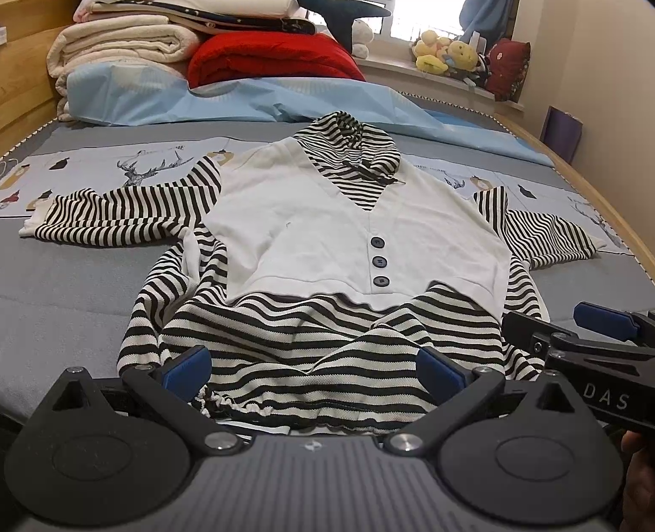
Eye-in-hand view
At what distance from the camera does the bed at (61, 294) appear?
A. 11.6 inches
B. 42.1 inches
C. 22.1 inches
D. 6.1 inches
A
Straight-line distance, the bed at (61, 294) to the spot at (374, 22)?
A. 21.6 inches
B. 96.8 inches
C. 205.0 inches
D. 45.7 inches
B
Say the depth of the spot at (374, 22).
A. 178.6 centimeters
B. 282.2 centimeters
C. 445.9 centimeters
A
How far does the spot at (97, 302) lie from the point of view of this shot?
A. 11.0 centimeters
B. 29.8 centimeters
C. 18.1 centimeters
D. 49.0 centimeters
B
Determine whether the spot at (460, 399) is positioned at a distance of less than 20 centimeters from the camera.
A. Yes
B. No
A
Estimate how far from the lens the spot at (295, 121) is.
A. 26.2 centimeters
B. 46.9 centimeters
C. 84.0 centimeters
C
